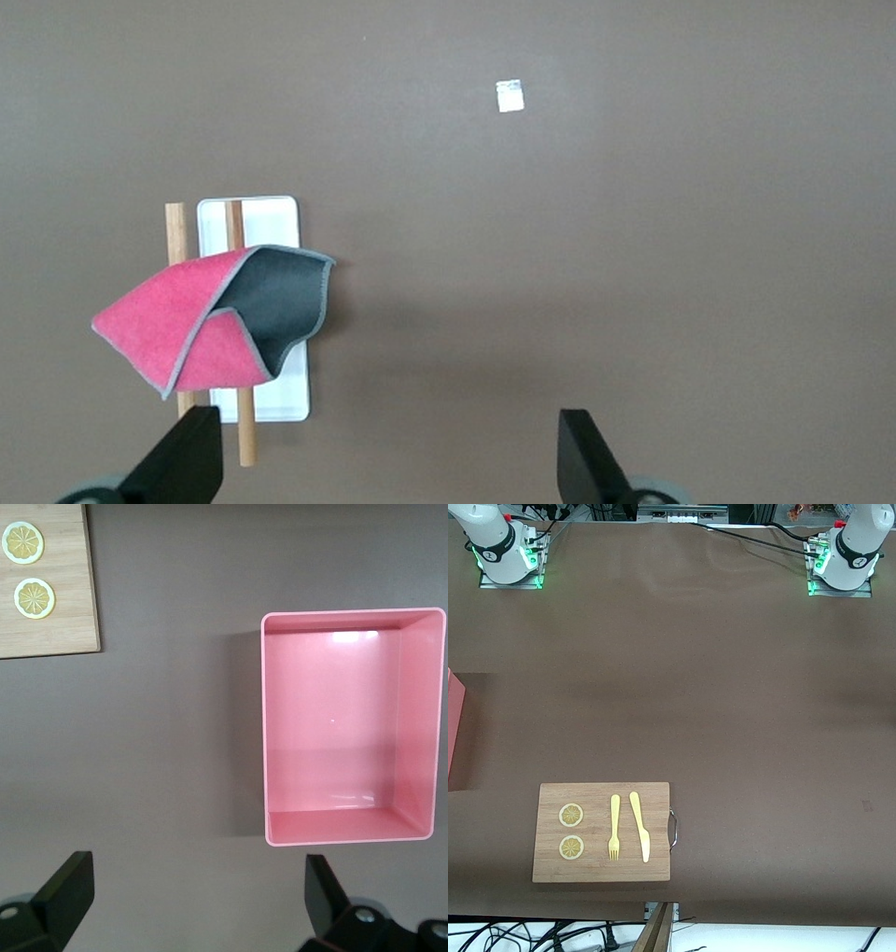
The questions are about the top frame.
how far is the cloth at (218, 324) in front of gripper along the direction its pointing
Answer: Approximately 0.302 m.
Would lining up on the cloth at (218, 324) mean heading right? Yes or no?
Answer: no
